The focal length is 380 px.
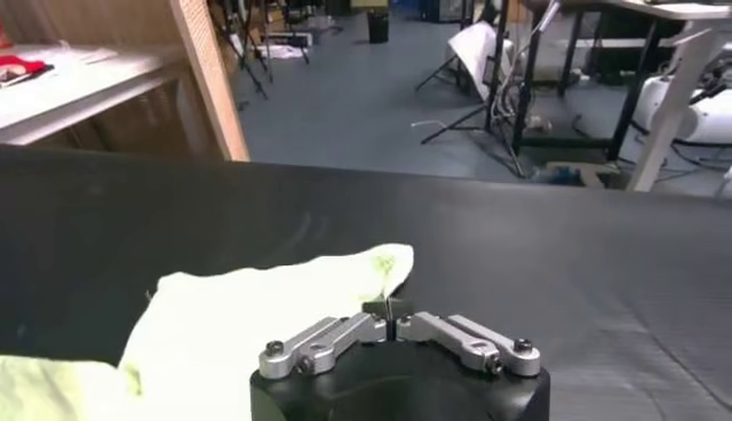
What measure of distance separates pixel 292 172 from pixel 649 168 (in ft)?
4.493

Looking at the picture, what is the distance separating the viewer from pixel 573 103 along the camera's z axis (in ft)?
8.665

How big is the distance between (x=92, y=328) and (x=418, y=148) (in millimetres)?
2067

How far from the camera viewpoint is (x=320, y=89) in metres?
3.176

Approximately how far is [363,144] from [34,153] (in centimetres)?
191.5

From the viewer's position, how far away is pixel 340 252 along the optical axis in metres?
0.269

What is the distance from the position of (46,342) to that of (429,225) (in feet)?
0.834

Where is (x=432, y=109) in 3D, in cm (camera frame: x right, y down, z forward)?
(45.8, -76.8, 268.5)

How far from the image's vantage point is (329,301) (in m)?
0.249

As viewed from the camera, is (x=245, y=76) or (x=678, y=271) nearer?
(x=678, y=271)

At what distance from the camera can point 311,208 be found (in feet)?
1.029

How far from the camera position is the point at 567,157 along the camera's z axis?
2.017 m

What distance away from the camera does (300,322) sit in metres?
0.245

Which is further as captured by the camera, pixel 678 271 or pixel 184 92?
pixel 184 92

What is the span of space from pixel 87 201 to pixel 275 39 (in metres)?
4.644

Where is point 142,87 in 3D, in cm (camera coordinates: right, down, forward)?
(-50.9, -29.1, 84.1)

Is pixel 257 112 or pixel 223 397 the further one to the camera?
pixel 257 112

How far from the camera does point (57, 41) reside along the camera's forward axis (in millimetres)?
1174

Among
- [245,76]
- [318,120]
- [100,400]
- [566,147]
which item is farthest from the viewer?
[245,76]

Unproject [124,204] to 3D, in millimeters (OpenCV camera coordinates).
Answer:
(-219, -12, 336)

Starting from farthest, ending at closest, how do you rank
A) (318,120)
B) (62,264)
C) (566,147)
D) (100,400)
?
(318,120) > (566,147) > (62,264) > (100,400)

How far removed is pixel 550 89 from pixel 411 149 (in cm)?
147.1

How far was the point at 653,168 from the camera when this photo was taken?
1.265m
